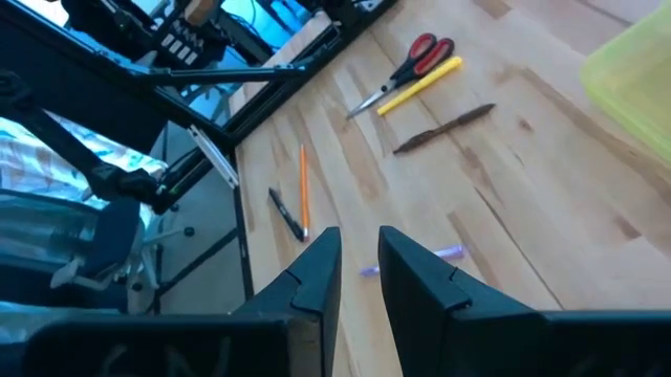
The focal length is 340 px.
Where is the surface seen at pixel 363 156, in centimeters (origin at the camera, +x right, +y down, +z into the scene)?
(4.5, -4.5, 51.5)

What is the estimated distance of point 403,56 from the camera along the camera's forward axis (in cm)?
54.8

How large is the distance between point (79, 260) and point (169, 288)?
56.0 centimetres

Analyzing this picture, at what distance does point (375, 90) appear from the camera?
55.5 cm

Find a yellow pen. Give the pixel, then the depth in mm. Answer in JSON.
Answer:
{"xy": [421, 85], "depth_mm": 490}

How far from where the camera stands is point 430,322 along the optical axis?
68 millimetres

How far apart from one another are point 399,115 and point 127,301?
2565mm

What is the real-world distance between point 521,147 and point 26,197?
281.9 centimetres

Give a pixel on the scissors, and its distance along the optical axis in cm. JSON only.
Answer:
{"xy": [403, 71], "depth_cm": 52.0}

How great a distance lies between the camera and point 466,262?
1.193 feet

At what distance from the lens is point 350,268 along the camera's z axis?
1.474 ft

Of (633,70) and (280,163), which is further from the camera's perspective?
(280,163)

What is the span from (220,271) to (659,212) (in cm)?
198.0

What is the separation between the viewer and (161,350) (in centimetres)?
3.4

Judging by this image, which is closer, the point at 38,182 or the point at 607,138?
the point at 607,138

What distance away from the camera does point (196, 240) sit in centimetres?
226.2

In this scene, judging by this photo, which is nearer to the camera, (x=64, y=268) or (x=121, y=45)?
(x=121, y=45)

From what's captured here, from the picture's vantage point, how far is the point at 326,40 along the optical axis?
682mm

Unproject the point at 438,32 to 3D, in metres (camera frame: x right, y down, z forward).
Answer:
(0.162, -0.236, 0.520)
